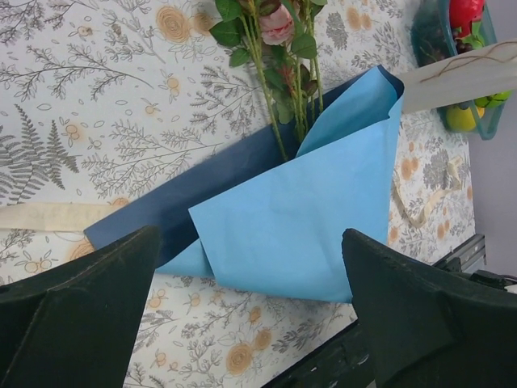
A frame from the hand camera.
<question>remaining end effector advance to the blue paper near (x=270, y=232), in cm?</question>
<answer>approximately 10.8 cm</answer>
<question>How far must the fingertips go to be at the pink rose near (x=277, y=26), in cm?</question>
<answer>approximately 33.3 cm</answer>
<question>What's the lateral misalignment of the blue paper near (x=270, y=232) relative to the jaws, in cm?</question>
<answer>right by 2.0 cm</answer>
